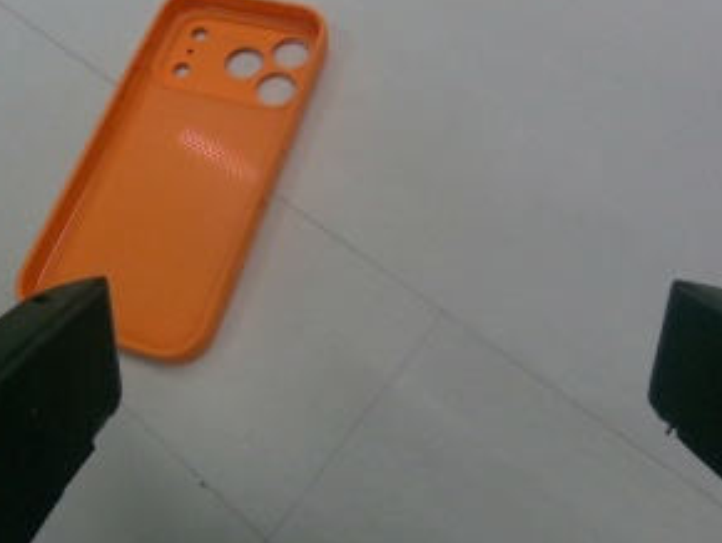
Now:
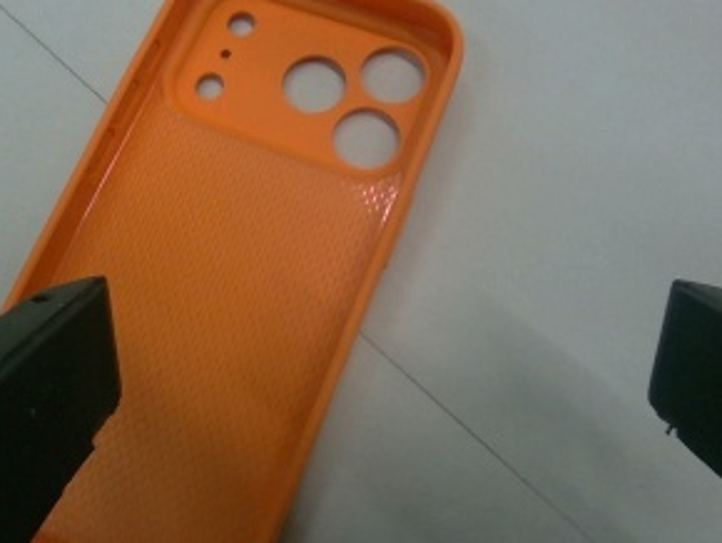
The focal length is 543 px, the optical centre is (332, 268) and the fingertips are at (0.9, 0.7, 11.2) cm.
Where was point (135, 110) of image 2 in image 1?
[137, 84]
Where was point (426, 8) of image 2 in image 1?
[304, 11]
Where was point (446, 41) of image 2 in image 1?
[316, 26]
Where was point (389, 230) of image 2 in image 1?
[290, 131]
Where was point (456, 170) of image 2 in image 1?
[331, 100]
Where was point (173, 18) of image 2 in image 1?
[157, 32]
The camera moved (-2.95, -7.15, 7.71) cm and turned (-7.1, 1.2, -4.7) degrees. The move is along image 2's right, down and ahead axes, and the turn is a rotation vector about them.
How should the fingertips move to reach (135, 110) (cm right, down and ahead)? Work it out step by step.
Match in image 1: (137, 84)
Lens distortion: small
Without the rotation = (137, 84) rotated by (7.1, -1.2, 4.7) degrees = (133, -14)
Disparity in y = -14 − 110 = -124 px
Pixels from centre = -14 − 268 = -282 px
Depth = (focal length × move down − pixels from centre × move ahead) ÷ disparity = (543 × (-7.15) − (-282) × 7.71) ÷ (-124) = (-3882.45 − (-2174.22)) ÷ (-124) = -1708.23 ÷ (-124) = 13.8 cm
Right of the camera = (x − centre x) × depth ÷ focal length = (135 − 332) × 13.8 ÷ 543 = -5.0 cm
Down from the camera = (y − centre y) × depth ÷ focal length = (110 − 268) × 13.8 ÷ 543 = -4.0 cm
Offset = (right, down, depth) − fingertips = (-5.0, -4.0, 13.8) − (0.9, 0.7, 11.2) = (-5.9, -4.7, 2.6) cm
Between the fingers? no
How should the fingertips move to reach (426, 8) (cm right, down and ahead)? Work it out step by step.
Match in image 1: (304, 11)
Lens distortion: small
Without the rotation = (304, 11) rotated by (7.1, -1.2, 4.7) degrees = (316, -79)
Disparity in x = 316 − 426 = -110 px
Pixels from centre = 316 − 332 = -16 px
Depth = (focal length × move right − pixels from centre × move ahead) ÷ disparity = (543 × (-2.95) − (-16) × 7.71) ÷ (-110) = (-1601.85 − (-123.36)) ÷ (-110) = -1478.49 ÷ (-110) = 13.4 cm
Right of the camera = (x − centre x) × depth ÷ focal length = (426 − 332) × 13.4 ÷ 543 = 2.3 cm
Down from the camera = (y − centre y) × depth ÷ focal length = (8 − 268) × 13.4 ÷ 543 = -6.4 cm
Offset = (right, down, depth) − fingertips = (2.3, -6.4, 13.4) − (0.9, 0.7, 11.2) = (1.4, -7.1, 2.2) cm
Between the fingers? no
